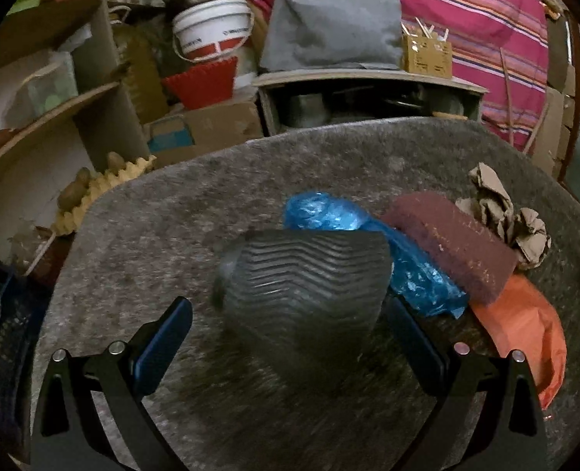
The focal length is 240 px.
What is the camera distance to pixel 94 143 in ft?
1.728

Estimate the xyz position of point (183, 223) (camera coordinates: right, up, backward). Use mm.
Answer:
(-105, 12, -218)

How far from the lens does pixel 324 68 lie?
633 millimetres

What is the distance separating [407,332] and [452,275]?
0.130 feet

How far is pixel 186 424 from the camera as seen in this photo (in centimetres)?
9.4

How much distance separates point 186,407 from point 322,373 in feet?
0.274

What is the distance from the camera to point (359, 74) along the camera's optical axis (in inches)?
20.86

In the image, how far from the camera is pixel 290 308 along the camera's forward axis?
0.307 ft

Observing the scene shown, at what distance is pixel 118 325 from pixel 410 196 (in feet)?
0.763

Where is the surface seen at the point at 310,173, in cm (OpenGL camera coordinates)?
(2.1, 6.6, -24.6)

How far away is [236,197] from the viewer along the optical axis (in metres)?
0.235

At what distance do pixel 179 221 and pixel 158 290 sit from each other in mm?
81

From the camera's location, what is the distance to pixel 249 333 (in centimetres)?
9.9

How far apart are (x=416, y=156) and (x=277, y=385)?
280 mm

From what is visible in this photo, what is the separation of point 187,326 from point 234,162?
0.219m

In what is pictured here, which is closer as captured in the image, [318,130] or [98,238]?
[98,238]

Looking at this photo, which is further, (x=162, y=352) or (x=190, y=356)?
(x=190, y=356)

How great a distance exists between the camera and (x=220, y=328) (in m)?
0.139

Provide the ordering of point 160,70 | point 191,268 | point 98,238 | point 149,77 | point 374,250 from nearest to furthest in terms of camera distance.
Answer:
1. point 374,250
2. point 191,268
3. point 98,238
4. point 149,77
5. point 160,70

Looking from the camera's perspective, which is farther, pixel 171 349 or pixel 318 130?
pixel 318 130

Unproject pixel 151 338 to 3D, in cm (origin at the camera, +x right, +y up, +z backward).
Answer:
(-5.2, -3.9, -7.3)

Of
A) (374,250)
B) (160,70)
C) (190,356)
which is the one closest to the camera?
(374,250)

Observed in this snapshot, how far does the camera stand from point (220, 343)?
13.2cm
